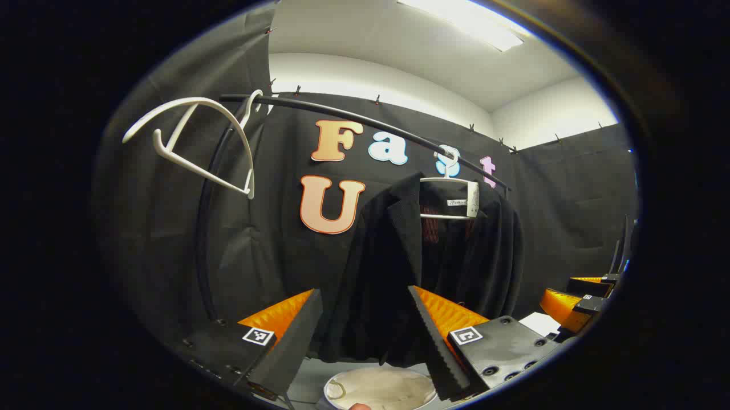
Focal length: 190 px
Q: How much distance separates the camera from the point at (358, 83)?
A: around 132.3 cm
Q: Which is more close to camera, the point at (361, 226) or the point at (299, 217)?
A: the point at (361, 226)
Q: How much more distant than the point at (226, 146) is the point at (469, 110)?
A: around 148.1 cm
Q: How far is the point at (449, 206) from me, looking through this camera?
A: around 40.1 cm
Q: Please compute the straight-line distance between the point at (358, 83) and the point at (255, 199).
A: around 143.9 cm
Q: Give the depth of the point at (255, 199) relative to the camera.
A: around 81.4 cm
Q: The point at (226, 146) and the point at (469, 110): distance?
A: around 246.3 cm
